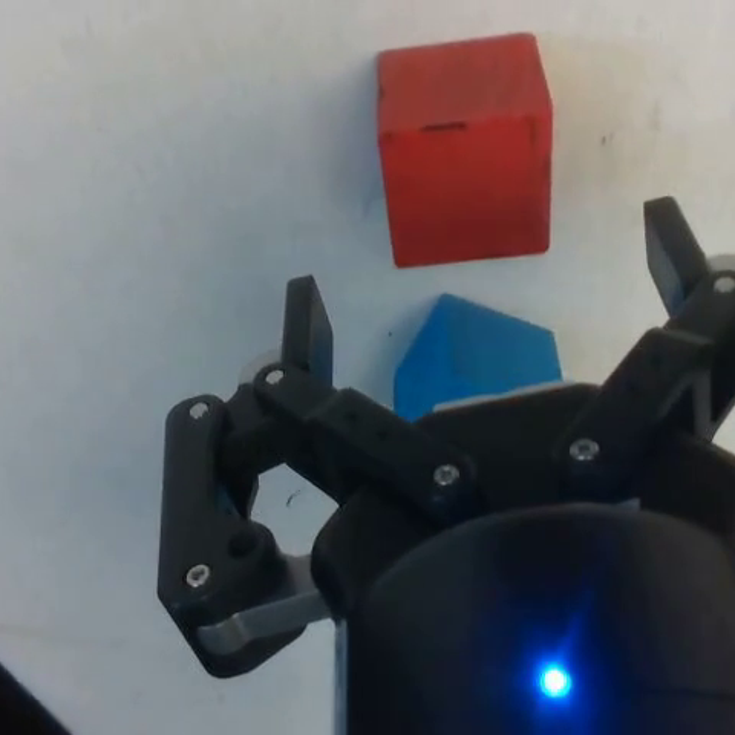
the red block @ (464, 146) actual length = 6.7 cm.
width of the red block @ (464, 146) = 4.8 cm.
the blue block @ (478, 357) camera distance = 34.2 cm.
